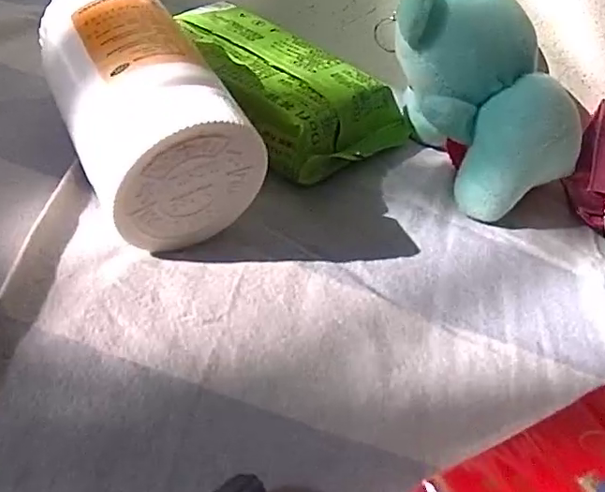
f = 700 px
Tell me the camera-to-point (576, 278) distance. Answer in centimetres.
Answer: Close to 27.6 centimetres.
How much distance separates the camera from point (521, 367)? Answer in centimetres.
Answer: Roughly 22.2 centimetres from the viewpoint.
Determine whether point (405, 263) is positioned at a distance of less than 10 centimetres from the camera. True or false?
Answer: false
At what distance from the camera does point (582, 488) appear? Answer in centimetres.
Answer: Approximately 15.6 centimetres.
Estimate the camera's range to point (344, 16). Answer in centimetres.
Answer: Roughly 36.4 centimetres from the viewpoint.
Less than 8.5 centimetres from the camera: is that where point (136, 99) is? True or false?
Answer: false
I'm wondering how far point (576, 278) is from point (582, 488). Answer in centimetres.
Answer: Looks like 13.7 centimetres.
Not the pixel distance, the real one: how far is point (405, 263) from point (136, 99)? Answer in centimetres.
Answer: About 11.1 centimetres apart.
